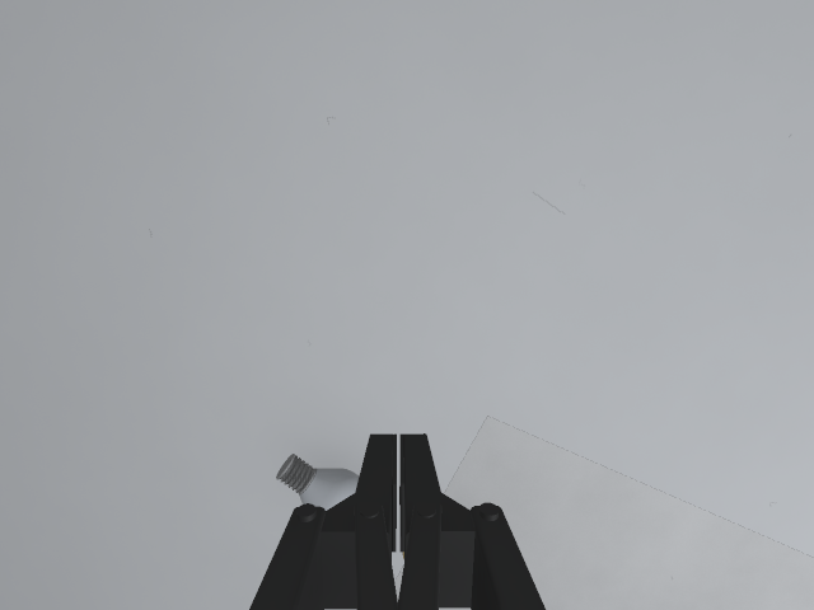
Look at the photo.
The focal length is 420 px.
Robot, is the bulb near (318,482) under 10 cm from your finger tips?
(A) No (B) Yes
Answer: (B) Yes
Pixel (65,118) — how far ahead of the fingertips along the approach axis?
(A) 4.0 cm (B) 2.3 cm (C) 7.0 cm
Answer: (C) 7.0 cm
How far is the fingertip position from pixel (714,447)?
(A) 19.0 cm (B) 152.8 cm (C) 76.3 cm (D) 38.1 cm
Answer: (A) 19.0 cm
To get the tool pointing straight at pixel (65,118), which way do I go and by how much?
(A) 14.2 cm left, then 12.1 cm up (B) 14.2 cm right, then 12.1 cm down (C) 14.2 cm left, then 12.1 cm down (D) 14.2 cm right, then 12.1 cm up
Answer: (A) 14.2 cm left, then 12.1 cm up
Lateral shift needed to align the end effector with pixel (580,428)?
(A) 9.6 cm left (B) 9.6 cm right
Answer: (B) 9.6 cm right
